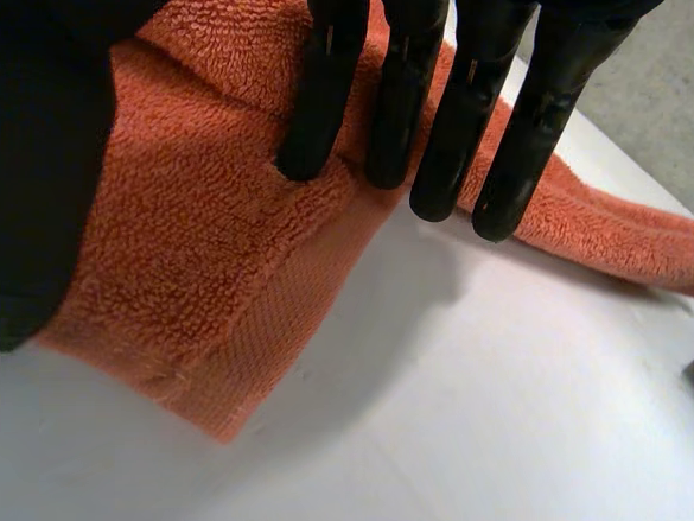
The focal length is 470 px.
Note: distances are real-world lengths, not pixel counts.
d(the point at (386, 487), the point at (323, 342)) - 3.6cm.
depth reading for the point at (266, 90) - 14.6cm.
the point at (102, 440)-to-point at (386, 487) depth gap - 2.3cm.
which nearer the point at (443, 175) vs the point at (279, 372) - The point at (279, 372).
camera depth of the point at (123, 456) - 7.9cm.
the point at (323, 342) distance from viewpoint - 11.8cm.
